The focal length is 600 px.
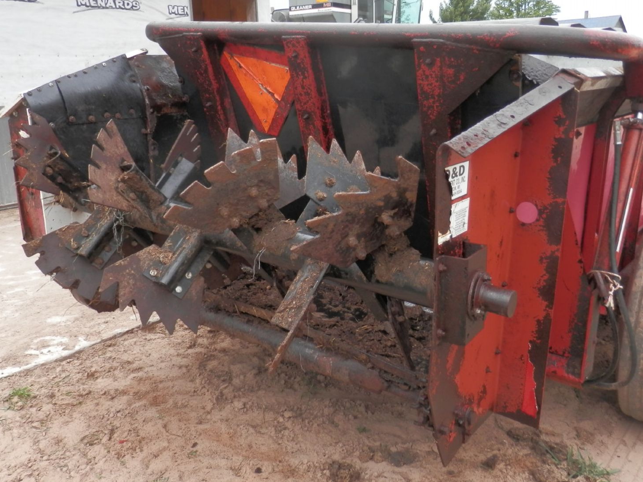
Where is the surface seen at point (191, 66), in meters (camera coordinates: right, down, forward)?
(-0.60, -0.81, 2.76)

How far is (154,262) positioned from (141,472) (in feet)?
2.86

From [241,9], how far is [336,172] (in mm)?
10115

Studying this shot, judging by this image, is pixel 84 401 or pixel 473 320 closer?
pixel 473 320

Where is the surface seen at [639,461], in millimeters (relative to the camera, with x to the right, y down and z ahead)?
(1255, 872, 2350)

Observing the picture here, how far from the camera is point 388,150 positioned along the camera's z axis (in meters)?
2.39

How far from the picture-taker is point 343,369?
2.22m

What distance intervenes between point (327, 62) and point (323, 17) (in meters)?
10.4

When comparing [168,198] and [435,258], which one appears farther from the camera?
[168,198]

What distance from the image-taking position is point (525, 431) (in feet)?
8.33

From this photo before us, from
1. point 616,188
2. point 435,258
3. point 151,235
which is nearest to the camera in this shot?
point 435,258

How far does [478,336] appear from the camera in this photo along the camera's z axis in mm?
1874

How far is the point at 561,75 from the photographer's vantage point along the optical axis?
5.56 feet

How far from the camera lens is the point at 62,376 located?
10.3 ft

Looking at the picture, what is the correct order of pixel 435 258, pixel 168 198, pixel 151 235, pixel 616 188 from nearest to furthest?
1. pixel 435 258
2. pixel 616 188
3. pixel 168 198
4. pixel 151 235

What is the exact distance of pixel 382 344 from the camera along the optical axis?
2.55 metres

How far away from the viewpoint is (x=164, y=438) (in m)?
2.58

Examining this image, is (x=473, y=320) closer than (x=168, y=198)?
Yes

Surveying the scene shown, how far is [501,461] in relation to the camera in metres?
2.35

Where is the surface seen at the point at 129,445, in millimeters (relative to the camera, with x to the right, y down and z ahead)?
(-793, 842, 2545)

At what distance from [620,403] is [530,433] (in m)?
0.38

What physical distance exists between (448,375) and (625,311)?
0.76 meters

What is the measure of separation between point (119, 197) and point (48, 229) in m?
1.01
